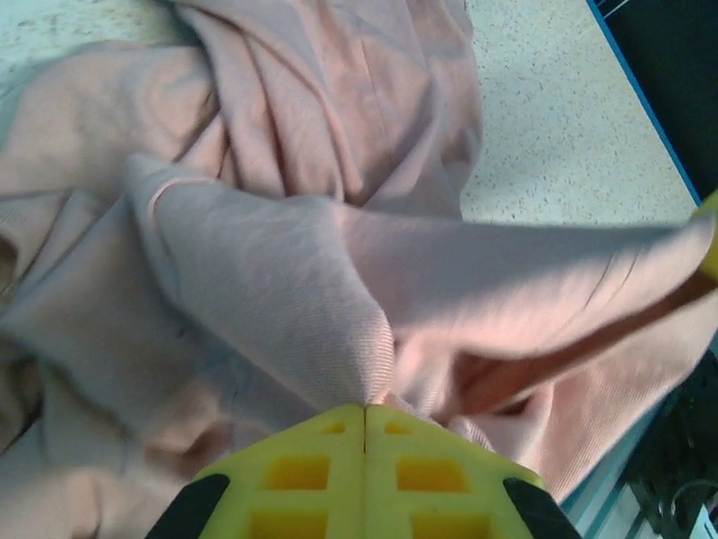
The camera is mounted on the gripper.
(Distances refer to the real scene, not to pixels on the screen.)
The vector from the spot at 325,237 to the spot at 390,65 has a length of 17 centimetres.
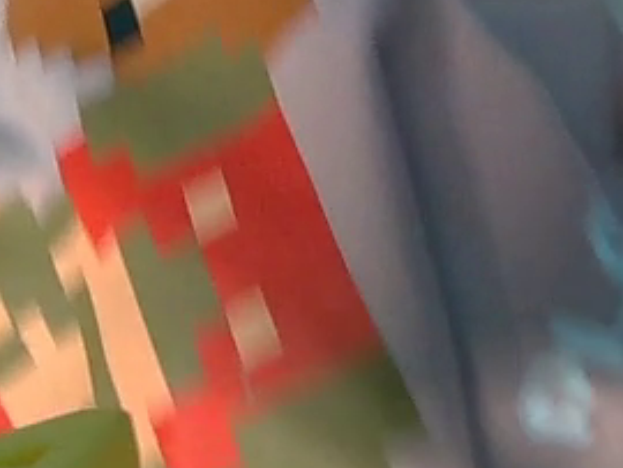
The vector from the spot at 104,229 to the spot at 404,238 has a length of 5 centimetres.
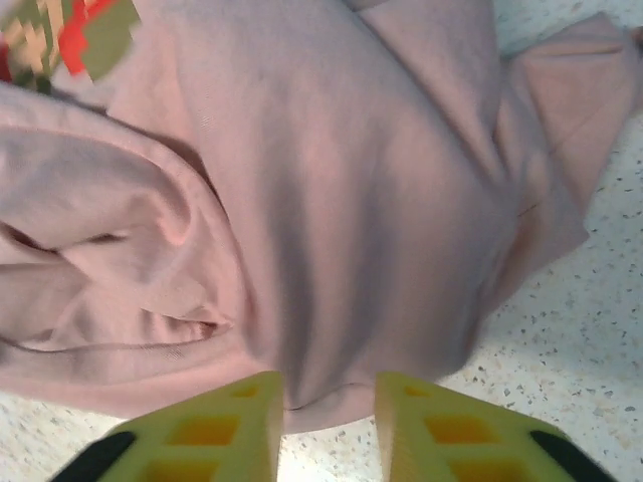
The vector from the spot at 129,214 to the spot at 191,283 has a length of 4 centimetres.
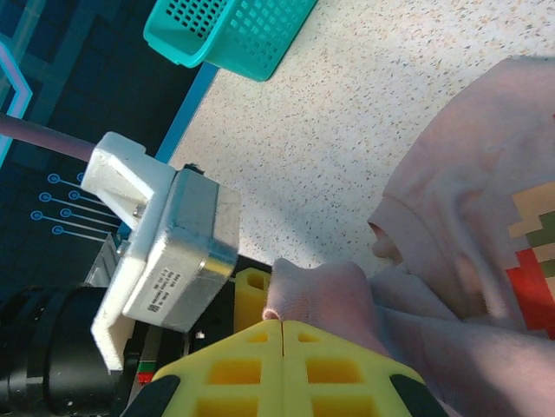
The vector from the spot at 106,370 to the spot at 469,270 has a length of 17 centimetres.
